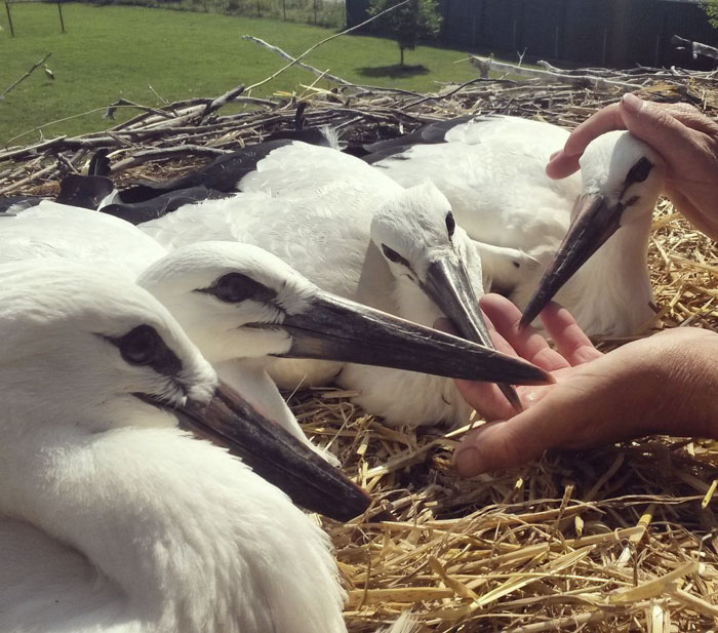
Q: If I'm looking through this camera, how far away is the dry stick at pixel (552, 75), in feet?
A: Maybe 10.4 ft.
